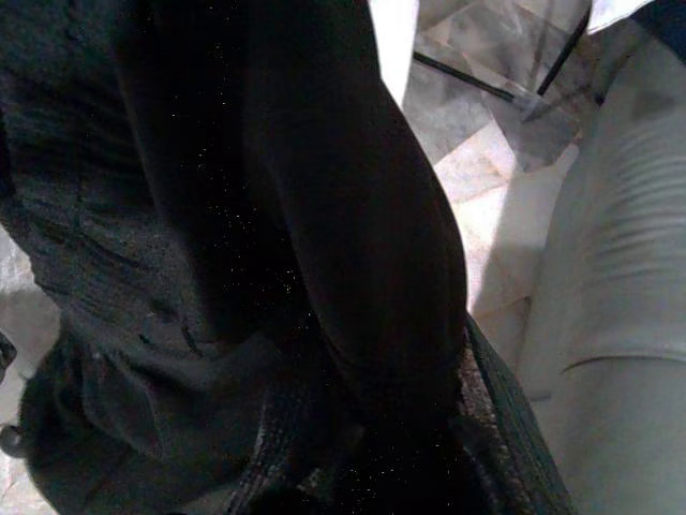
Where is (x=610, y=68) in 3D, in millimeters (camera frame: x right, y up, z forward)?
(596, 412, 966)

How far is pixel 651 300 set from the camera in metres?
0.41

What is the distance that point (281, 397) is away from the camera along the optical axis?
0.06m

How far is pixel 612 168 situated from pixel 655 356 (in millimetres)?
250

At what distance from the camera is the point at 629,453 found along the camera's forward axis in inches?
14.18

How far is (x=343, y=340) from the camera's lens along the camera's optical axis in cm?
6.1

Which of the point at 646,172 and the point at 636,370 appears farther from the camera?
the point at 646,172

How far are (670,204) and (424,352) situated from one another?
519 millimetres

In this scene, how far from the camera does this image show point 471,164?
0.94m

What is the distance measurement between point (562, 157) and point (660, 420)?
29.42 inches

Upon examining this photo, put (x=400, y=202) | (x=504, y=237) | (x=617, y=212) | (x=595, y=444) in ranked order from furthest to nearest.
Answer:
(x=504, y=237), (x=617, y=212), (x=595, y=444), (x=400, y=202)

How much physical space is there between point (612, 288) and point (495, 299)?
0.38 metres

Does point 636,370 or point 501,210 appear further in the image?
point 501,210

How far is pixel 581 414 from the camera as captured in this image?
416mm

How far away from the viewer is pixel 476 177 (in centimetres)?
93.1

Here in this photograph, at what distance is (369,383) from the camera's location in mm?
61

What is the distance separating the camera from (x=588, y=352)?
0.44m

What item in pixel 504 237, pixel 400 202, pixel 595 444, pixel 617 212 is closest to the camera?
pixel 400 202

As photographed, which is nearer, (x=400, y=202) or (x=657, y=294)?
(x=400, y=202)

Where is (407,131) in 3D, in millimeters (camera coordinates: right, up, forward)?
(9, 18, 63)

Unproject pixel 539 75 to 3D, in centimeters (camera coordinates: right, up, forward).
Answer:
(48.9, 44.2, 107.9)

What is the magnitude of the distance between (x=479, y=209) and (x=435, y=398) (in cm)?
88.9

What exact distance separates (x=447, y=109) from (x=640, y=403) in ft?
2.55
